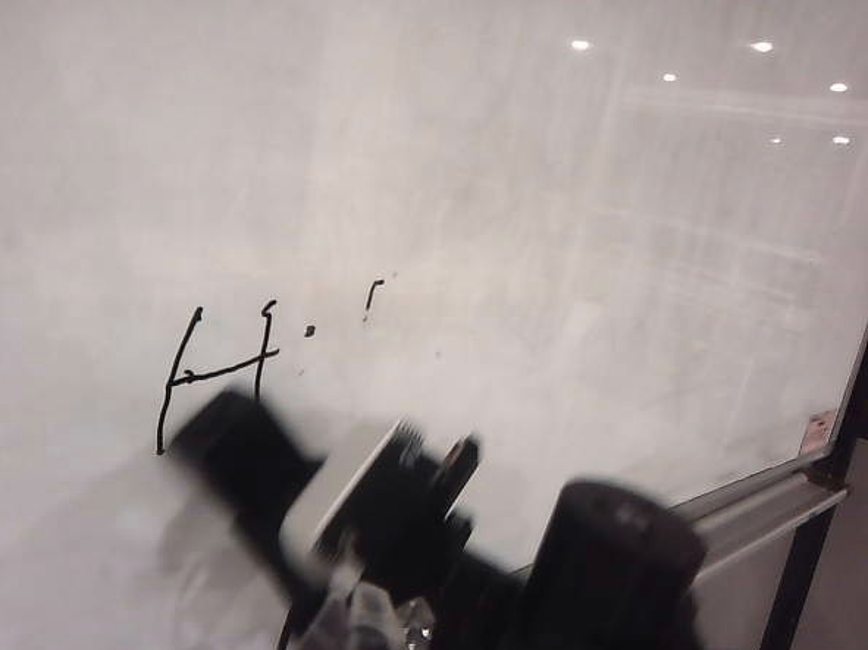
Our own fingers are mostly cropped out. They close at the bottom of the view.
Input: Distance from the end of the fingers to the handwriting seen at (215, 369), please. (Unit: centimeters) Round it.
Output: 28 cm
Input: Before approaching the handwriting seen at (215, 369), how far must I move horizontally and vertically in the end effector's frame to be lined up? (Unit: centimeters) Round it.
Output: 10 cm left and 10 cm down
